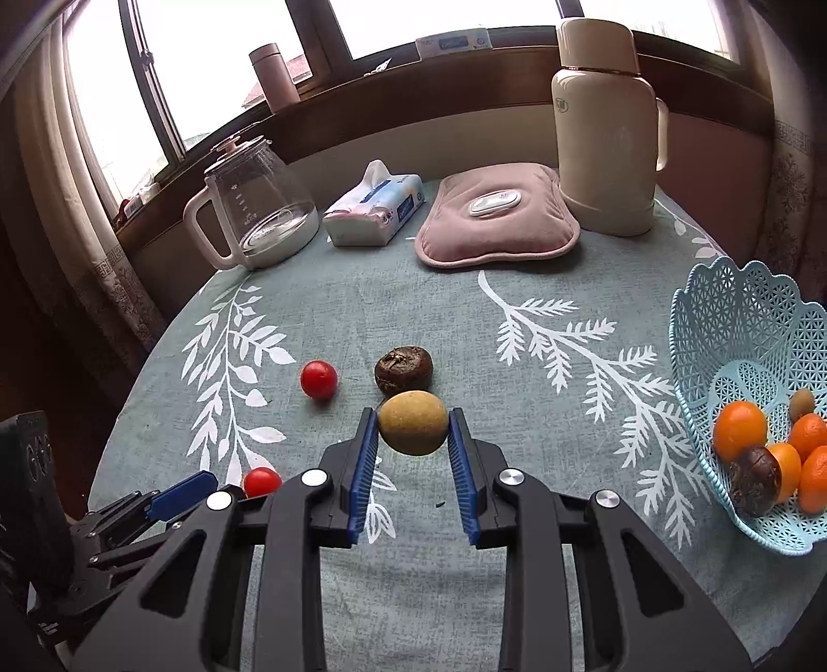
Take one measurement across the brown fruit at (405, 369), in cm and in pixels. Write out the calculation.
Physical size ≈ 4.0 cm
Opposite edges: (374, 375), (432, 364)
Size in pixels = √((432 - 374)² + (375 - 364)²) = 59 px
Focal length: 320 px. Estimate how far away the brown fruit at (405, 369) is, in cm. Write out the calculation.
Distance = focal length × physical size / size in pixels = 320 × 4.0 / 59 = 21.7 cm
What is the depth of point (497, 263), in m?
0.286
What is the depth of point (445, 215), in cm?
33.3
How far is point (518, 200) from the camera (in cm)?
28.9
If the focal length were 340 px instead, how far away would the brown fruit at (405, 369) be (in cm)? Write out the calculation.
Distance = focal length × physical size / size in pixels = 340 × 4.0 / 59 = 23.1 cm
